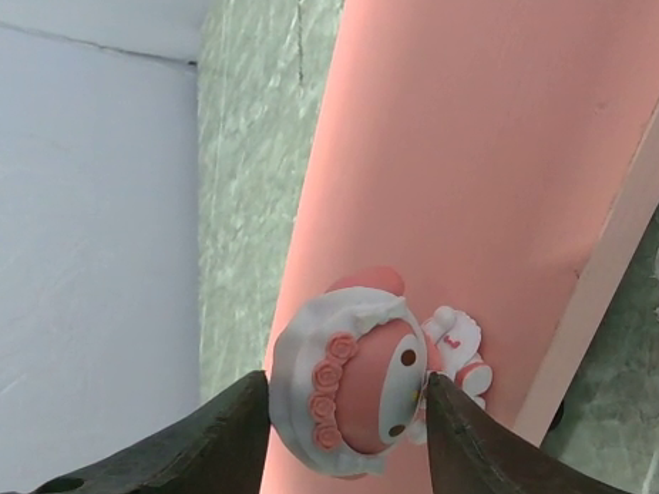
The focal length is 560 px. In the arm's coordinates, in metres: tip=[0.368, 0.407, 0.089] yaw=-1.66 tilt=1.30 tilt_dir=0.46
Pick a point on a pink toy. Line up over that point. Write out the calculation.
Pink toy: pixel (353, 356)
Where the gripper would land: (346, 388)
Error right in the image: about 0.012 m
Error up in the image: about 0.007 m
Image right, in the arm's axes = (cos(yaw), sin(yaw)) = (cos(-1.66), sin(-1.66)) = (-0.089, -0.996)
Image up, in the arm's axes = (-sin(yaw), cos(yaw)) = (0.996, -0.089)
Move = error right * image right + error up * image up = 0.012 * (-0.089, -0.996) + 0.007 * (0.996, -0.089) = (0.006, -0.013) m
New position = tip + move = (0.368, 0.407) + (0.006, -0.013) = (0.374, 0.394) m
Distance to move = sqrt(0.006^2 + (-0.013)^2) = 0.014 m
Lined up to begin with (within 0.02 m)? 0.014 < 0.02, so yes
